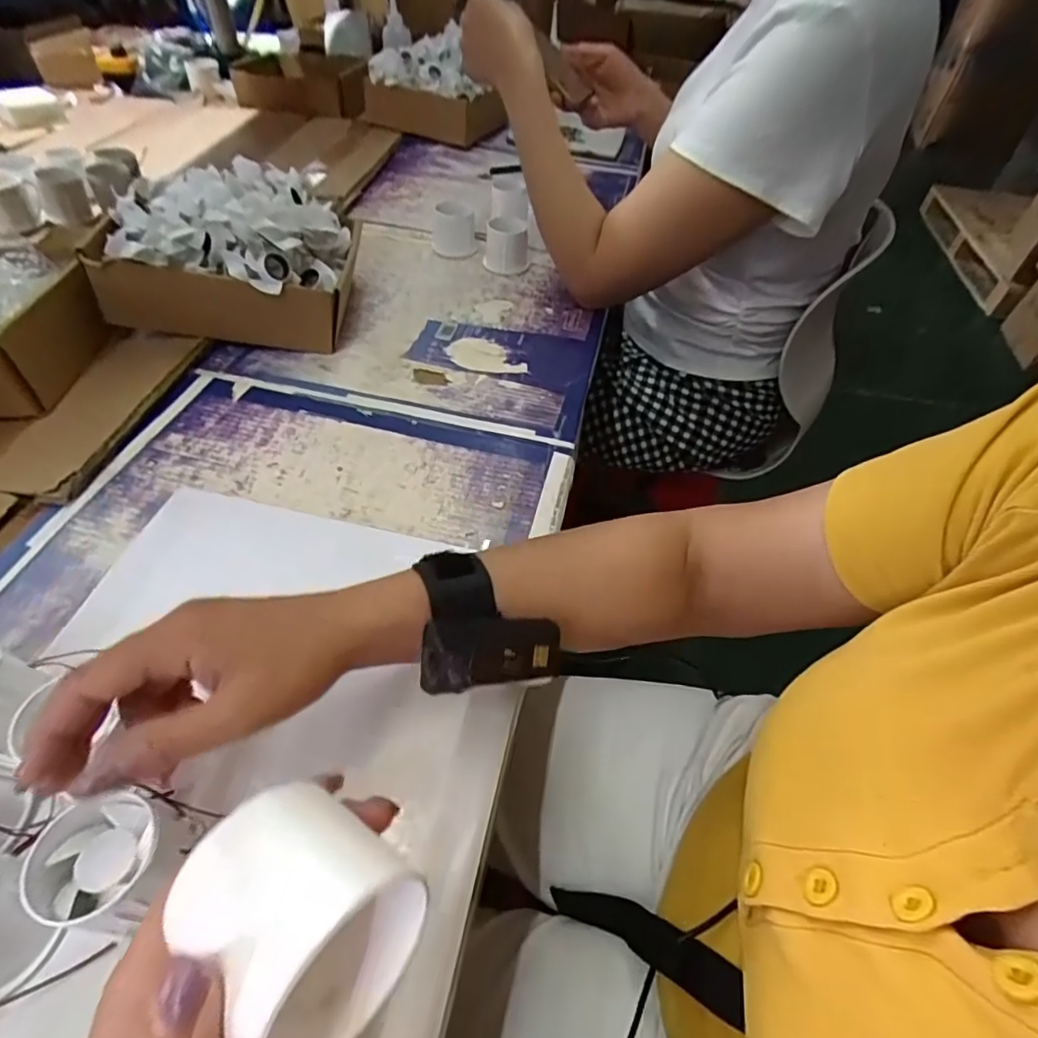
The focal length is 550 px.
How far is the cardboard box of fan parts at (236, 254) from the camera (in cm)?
55.7
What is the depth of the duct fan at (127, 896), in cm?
26.0
